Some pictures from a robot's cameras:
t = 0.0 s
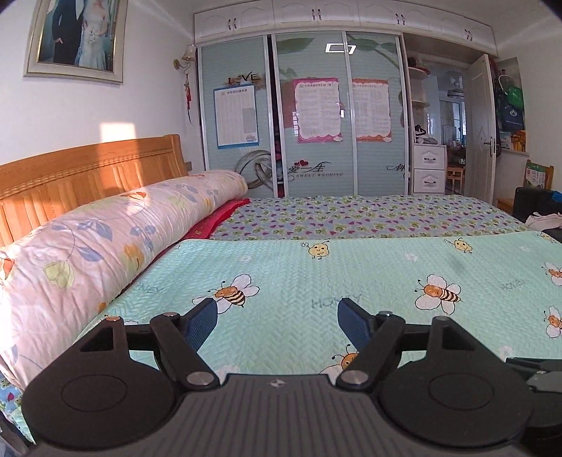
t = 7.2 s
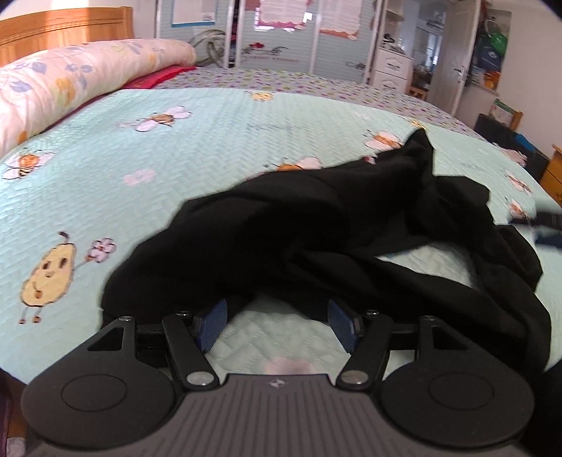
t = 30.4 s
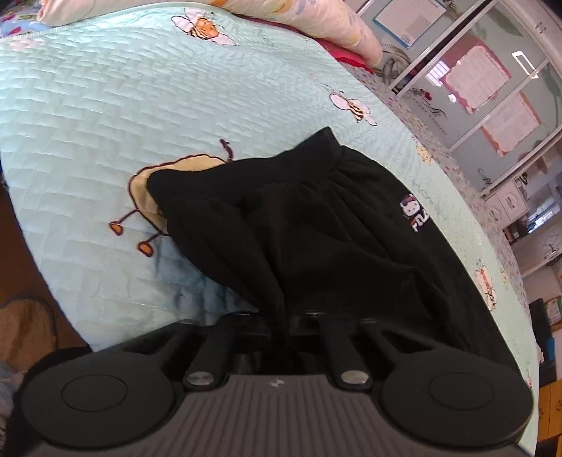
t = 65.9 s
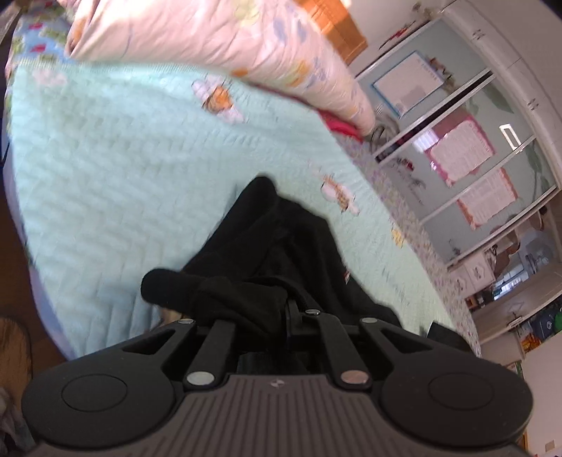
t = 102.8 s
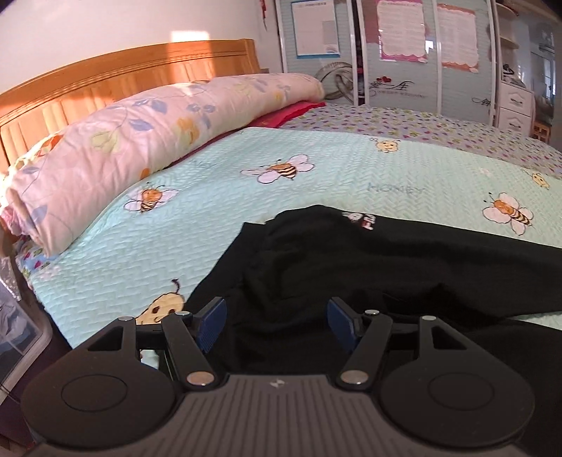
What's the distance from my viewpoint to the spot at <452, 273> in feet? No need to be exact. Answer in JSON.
{"answer_ft": 1}
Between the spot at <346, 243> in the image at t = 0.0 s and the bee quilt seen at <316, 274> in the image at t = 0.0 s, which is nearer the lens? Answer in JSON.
{"answer": "bee quilt seen at <316, 274> in the image at t = 0.0 s"}
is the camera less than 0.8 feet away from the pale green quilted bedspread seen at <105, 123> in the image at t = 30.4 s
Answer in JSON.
{"answer": true}
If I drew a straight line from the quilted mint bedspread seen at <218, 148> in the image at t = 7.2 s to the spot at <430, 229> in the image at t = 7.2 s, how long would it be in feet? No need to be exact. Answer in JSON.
{"answer_ft": 1}
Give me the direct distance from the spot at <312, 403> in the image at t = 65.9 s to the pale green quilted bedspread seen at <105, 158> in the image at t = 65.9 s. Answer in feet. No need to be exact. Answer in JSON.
{"answer_ft": 1}
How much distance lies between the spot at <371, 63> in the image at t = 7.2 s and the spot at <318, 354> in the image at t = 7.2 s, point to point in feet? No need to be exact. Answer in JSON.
{"answer_ft": 9}
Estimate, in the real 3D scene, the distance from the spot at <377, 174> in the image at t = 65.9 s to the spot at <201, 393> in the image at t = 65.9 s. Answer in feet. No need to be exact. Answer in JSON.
{"answer_ft": 4}
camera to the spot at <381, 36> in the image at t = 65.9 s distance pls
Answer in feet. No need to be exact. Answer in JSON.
{"answer_ft": 5}
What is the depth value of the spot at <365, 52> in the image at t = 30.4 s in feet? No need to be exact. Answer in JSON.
{"answer_ft": 3}
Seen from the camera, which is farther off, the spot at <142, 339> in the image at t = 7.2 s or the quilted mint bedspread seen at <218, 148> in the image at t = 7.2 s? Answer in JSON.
{"answer": "quilted mint bedspread seen at <218, 148> in the image at t = 7.2 s"}
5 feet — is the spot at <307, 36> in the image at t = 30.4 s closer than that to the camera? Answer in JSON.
{"answer": true}
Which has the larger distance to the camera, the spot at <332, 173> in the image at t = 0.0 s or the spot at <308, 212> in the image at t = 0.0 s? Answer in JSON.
{"answer": "spot at <332, 173> in the image at t = 0.0 s"}
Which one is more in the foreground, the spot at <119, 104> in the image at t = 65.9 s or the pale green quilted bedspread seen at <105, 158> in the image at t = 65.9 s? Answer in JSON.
{"answer": "pale green quilted bedspread seen at <105, 158> in the image at t = 65.9 s"}
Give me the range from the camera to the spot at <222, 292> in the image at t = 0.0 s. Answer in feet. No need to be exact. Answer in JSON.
{"answer_ft": 2}
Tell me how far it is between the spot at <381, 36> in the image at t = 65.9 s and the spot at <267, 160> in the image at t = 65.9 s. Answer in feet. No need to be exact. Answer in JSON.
{"answer_ft": 6}
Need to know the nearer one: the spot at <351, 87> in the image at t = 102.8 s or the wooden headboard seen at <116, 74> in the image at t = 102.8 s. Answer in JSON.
{"answer": "wooden headboard seen at <116, 74> in the image at t = 102.8 s"}
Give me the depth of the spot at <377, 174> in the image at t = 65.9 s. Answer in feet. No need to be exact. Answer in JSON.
{"answer_ft": 4}
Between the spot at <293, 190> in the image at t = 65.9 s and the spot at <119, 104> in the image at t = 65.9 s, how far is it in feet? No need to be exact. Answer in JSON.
{"answer_ft": 1}
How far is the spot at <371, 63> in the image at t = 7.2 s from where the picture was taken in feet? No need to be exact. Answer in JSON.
{"answer_ft": 6}
